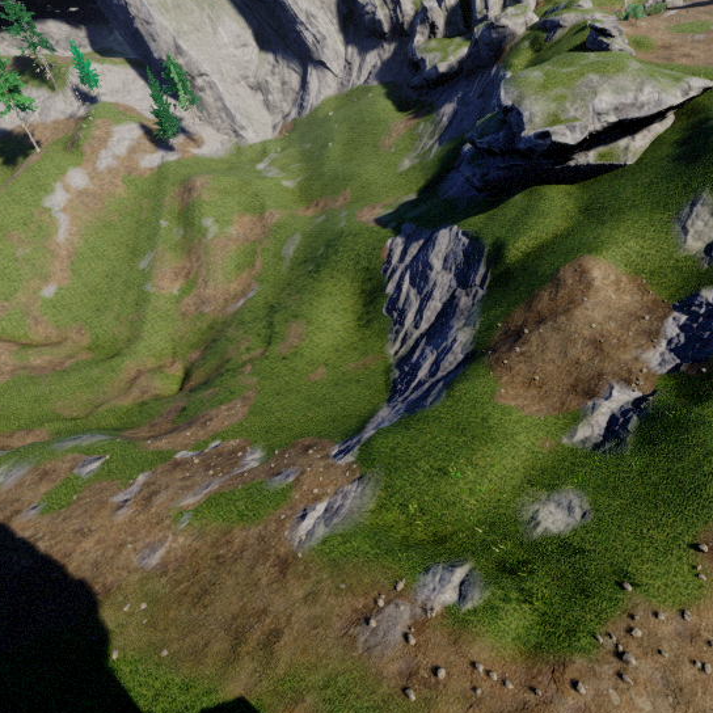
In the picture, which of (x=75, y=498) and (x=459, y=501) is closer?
(x=459, y=501)

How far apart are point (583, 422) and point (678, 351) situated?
18.6ft

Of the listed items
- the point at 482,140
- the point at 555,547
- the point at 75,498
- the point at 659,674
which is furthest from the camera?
the point at 482,140

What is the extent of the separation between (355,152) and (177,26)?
36028 millimetres

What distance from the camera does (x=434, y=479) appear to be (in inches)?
772

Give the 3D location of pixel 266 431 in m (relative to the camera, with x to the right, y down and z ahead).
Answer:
(-6.24, 5.22, 29.21)

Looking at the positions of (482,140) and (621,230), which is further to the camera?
(482,140)

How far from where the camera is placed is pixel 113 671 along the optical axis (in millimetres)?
16098

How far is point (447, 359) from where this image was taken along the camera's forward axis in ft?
92.5

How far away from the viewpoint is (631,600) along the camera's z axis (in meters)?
13.4

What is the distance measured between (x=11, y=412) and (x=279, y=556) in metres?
33.9

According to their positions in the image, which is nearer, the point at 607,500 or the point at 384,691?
the point at 384,691

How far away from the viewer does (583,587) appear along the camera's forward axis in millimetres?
14166

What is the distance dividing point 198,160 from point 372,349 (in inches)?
1870

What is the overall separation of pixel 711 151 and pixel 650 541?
22.6 metres

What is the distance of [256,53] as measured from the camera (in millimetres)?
69672

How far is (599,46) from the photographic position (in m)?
35.1

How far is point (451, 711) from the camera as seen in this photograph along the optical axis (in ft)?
40.2

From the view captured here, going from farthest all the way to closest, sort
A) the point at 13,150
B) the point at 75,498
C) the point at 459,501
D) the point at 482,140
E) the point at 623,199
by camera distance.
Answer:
the point at 13,150 > the point at 482,140 > the point at 623,199 > the point at 75,498 > the point at 459,501

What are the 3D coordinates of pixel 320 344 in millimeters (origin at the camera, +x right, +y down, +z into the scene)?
(-3232, -1145, 37552)

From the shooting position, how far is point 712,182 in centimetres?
2309

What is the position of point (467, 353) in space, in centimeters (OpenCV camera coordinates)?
(716, -23, 2714)

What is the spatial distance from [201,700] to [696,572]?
55.5 ft
